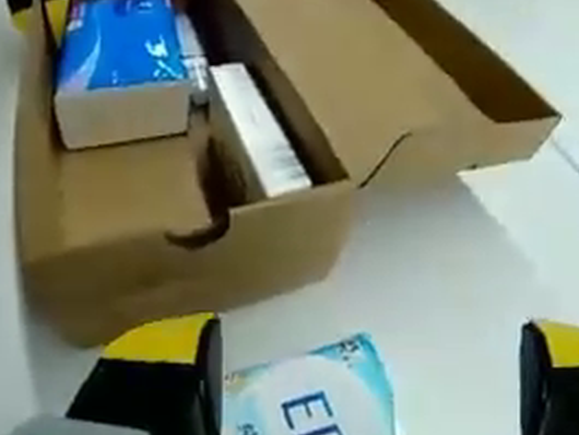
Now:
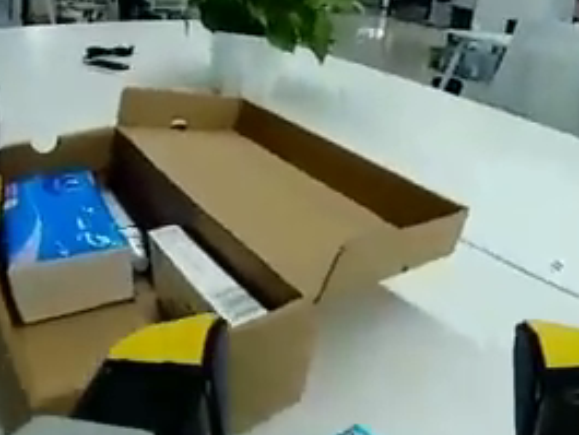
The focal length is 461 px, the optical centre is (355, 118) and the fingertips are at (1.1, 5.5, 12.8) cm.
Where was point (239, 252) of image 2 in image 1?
[298, 110]
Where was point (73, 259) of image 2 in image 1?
[127, 88]
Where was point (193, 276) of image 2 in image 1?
[245, 128]
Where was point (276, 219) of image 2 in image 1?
[350, 78]
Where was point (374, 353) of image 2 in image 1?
[421, 237]
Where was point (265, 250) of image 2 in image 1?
[324, 118]
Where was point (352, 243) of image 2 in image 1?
[419, 132]
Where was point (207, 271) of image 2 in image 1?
[261, 124]
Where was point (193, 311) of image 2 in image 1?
[238, 162]
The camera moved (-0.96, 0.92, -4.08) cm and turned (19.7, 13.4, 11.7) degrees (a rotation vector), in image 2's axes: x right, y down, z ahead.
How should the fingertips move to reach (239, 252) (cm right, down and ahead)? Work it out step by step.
In image 1: (298, 110)
Lens distortion: too large to triangulate
Estimated depth: about 26.8 cm
Right of the camera: about -7.1 cm
Down from the camera: about 8.2 cm
Offset = (right, down, depth) - fingertips = (-7.1, 8.2, 26.8) - (1.1, 5.5, 12.8) = (-8.2, 2.7, 14.0) cm
If I closed now, would that point be between the fingertips? no
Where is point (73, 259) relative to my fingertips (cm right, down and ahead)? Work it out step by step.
In image 1: (127, 88)
Lens distortion: too large to triangulate
Estimated depth: about 26.7 cm
Right of the camera: about -19.7 cm
Down from the camera: about 9.8 cm
Offset = (right, down, depth) - fingertips = (-19.7, 9.8, 26.7) - (1.1, 5.5, 12.8) = (-20.8, 4.3, 13.9) cm
If I closed now, would that point be between the fingertips? no
